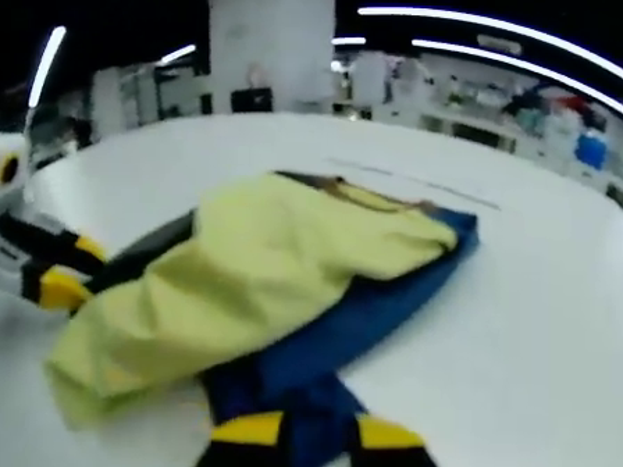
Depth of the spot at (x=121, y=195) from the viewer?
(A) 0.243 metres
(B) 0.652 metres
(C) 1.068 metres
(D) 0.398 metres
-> (D) 0.398 metres
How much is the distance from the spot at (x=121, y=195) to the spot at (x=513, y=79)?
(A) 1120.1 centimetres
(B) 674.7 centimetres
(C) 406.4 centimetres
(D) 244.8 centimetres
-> (B) 674.7 centimetres
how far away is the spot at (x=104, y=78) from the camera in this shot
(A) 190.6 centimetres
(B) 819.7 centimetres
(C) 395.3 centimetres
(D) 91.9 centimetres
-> (C) 395.3 centimetres
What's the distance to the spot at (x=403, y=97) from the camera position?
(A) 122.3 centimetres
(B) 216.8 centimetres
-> (B) 216.8 centimetres
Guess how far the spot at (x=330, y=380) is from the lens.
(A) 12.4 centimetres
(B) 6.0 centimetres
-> (A) 12.4 centimetres
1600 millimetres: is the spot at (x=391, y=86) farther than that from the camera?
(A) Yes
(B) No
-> (A) Yes
